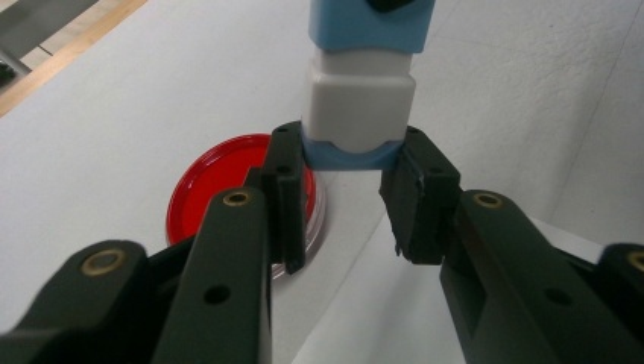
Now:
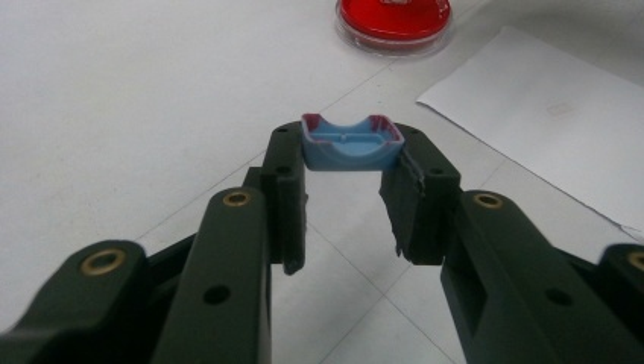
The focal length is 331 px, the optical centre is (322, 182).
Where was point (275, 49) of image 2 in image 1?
hidden
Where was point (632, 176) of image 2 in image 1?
out of view
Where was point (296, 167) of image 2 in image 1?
on the gripper
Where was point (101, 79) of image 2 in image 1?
out of view
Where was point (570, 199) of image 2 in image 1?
out of view
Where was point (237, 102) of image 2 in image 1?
out of view
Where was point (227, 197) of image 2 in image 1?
on the gripper
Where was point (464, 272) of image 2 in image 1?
on the gripper
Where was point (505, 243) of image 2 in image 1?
on the gripper
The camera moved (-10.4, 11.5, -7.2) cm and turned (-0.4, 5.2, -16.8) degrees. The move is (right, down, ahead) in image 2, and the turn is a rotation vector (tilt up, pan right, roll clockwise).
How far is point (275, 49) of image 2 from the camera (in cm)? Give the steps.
Match in image 1: hidden, so can't triangulate
Estimated depth: about 22.3 cm
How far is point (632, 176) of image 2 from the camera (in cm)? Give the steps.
Match in image 1: out of view, so can't triangulate
Estimated depth: about 16.5 cm
